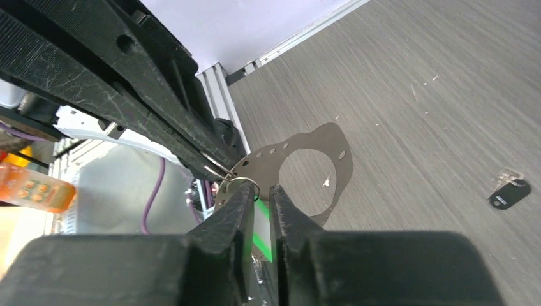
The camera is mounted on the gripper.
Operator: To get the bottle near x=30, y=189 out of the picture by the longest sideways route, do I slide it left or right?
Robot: right
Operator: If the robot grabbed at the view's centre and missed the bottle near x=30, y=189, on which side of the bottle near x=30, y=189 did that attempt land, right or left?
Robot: right
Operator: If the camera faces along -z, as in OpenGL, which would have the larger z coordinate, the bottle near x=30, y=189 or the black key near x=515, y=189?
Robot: the black key
